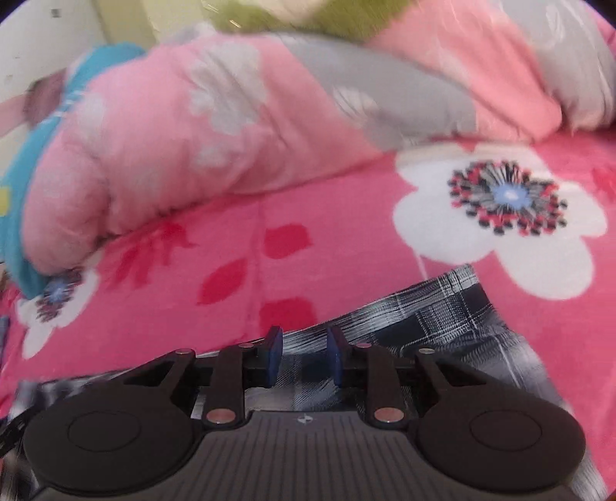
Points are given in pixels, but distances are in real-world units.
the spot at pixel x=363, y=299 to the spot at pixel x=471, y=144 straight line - 25.2 cm
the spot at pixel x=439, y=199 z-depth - 25.1 cm
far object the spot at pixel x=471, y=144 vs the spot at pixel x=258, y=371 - The spot at pixel x=471, y=144
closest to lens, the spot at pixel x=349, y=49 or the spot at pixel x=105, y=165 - The spot at pixel x=349, y=49
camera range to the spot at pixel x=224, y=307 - 23.2 cm
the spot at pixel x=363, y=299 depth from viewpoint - 20.4 cm
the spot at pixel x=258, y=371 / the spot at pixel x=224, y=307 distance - 15.2 cm
